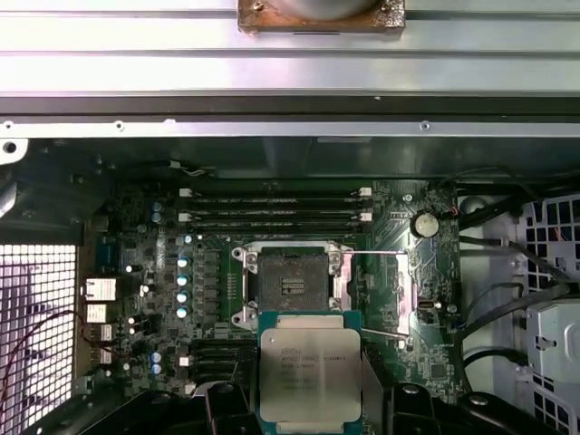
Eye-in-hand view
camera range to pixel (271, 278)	30.0 centimetres
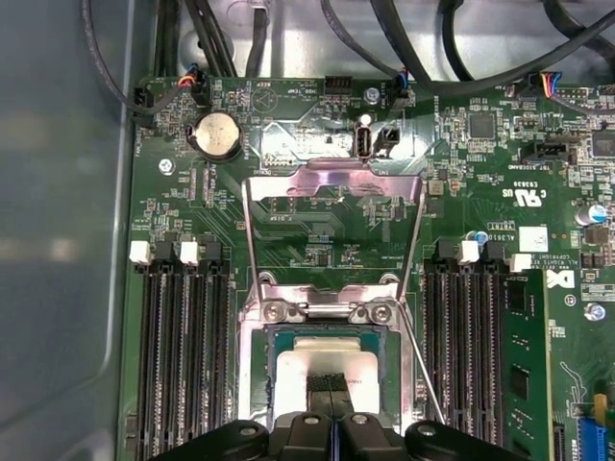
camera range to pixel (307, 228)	17.3 centimetres
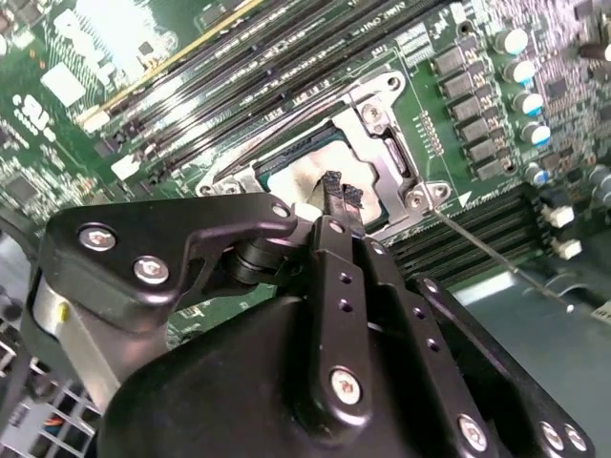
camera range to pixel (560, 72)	15.1 centimetres
